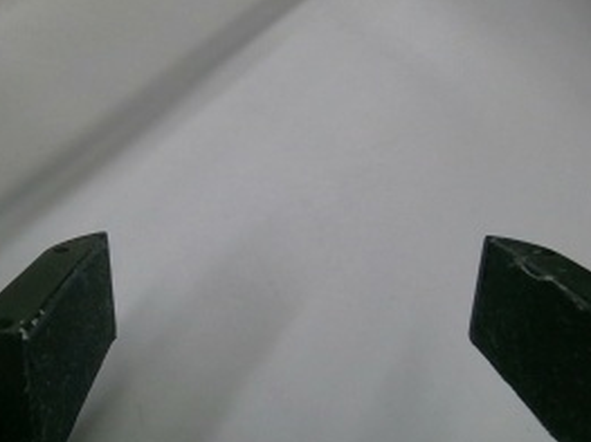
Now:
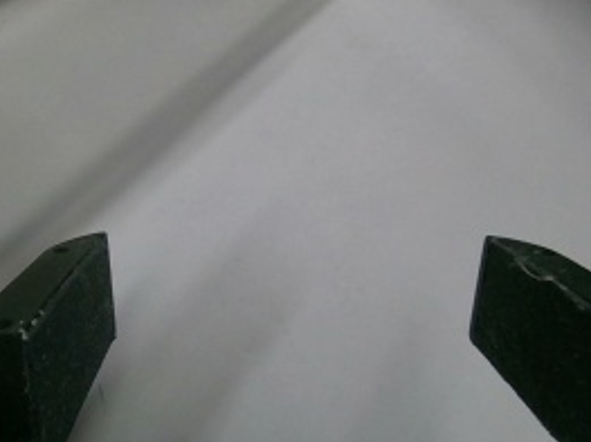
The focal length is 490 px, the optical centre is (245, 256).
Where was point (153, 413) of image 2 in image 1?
[141, 347]
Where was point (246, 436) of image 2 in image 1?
[228, 372]
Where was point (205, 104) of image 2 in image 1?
[199, 75]
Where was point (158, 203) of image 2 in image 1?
[151, 161]
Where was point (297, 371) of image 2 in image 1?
[279, 317]
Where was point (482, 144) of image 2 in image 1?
[470, 120]
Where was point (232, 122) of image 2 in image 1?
[224, 91]
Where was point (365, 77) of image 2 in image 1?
[355, 55]
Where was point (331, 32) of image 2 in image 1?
[323, 13]
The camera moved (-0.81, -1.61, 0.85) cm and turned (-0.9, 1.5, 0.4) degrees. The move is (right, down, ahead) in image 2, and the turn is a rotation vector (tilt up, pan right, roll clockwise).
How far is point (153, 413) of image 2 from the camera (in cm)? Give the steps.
Same point in image 1: (141, 347)
Lens distortion: small
Without the rotation = (141, 347) rotated by (0.9, -1.5, -0.4) degrees = (128, 340)
Disparity in y = 340 − 413 = -73 px
Pixels from centre = 340 − 256 = 84 px
Depth = (focal length × move down − pixels from centre × move ahead) / disparity = (490 × (-1.61) − 84 × 0.85) / (-73) = (-788.9 − 71.4) / (-73) = -860.3 / (-73) = 11.8 cm
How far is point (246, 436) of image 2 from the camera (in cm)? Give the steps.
Same point in image 1: (228, 372)
Lens distortion: small
Without the rotation = (228, 372) rotated by (0.9, -1.5, -0.4) degrees = (216, 364)
Disparity in y = 364 − 436 = -72 px
Pixels from centre = 364 − 256 = 108 px
Depth = (focal length × move down − pixels from centre × move ahead) / disparity = (490 × (-1.61) − 108 × 0.85) / (-72) = (-788.9 − 91.8) / (-72) = -880.7 / (-72) = 12.2 cm
